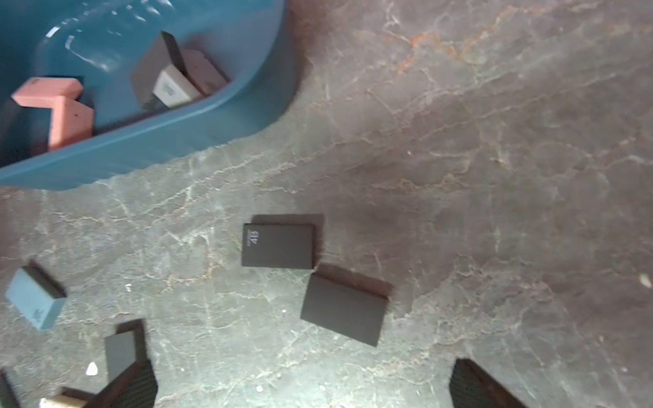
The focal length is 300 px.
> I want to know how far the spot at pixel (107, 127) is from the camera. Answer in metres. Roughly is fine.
0.22 m
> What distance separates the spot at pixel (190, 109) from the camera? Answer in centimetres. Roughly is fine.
14 cm
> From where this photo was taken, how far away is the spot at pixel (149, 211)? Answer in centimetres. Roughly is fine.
21 cm
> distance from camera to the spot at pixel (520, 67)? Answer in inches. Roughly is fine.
7 in
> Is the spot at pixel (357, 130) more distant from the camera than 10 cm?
yes
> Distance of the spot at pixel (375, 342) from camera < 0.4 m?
yes
